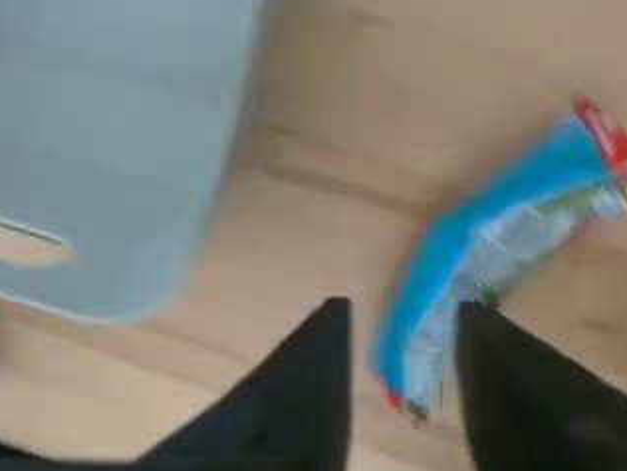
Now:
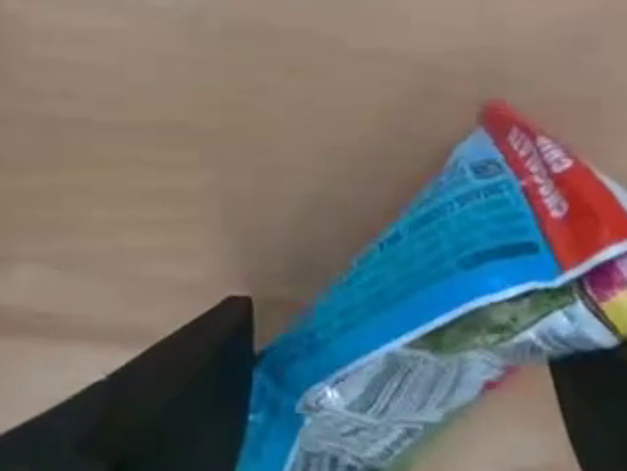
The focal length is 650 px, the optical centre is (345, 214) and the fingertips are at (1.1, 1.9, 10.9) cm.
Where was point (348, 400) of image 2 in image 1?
[495, 235]
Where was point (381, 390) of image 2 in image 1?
[512, 232]
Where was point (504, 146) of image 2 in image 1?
[582, 116]
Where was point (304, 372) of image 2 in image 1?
[475, 215]
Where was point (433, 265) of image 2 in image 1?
[546, 167]
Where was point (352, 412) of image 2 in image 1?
[495, 242]
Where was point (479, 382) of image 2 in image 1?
[561, 234]
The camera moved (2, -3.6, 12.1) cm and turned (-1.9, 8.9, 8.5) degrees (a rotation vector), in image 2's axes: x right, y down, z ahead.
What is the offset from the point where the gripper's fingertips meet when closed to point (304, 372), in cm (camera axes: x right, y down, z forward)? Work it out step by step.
Match in image 1: (475, 215)
Lens distortion: small
Corrected for the turn = (475, 215) rotated by (1.9, -8.9, -8.5) degrees = (370, 182)
Disparity in y = 182 - 372 = -190 px
Pixels from centre = 182 - 214 = -32 px
Depth = (focal length * move down - pixels from centre * move ahead) / disparity = (650 * (-3.6) - (-32) * 12.1) / (-190) = (-2340 - (-387.2)) / (-190) = -1952.8 / (-190) = 10.3 cm
Right of the camera = (x - centre x) * depth / focal length = (304 - 345) * 10.3 / 650 = -0.6 cm
Down from the camera = (y - centre y) * depth / focal length = (372 - 214) * 10.3 / 650 = 2.5 cm
Offset = (right, down, depth) - fingertips = (-0.6, 2.5, 10.3) - (1.1, 1.9, 10.9) = (-1.7, 0.6, -0.6) cm
Between the fingers? yes
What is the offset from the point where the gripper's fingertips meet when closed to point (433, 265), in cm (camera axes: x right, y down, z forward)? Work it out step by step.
Match in image 1: (546, 167)
Lens distortion: small
Corrected for the turn = (546, 167) rotated by (1.9, -8.9, -8.5) degrees = (430, 126)
Disparity in y = 126 - 265 = -139 px
Pixels from centre = 126 - 214 = -88 px
Depth = (focal length * move down - pixels from centre * move ahead) / disparity = (650 * (-3.6) - (-88) * 12.1) / (-139) = (-2340 - (-1064.8)) / (-139) = -1275.2 / (-139) = 9.2 cm
Right of the camera = (x - centre x) * depth / focal length = (433 - 345) * 9.2 / 650 = 1.2 cm
Down from the camera = (y - centre y) * depth / focal length = (265 - 214) * 9.2 / 650 = 0.7 cm
Offset = (right, down, depth) - fingertips = (1.2, 0.7, 9.2) - (1.1, 1.9, 10.9) = (0.1, -1.2, -1.7) cm
Between the fingers? maybe
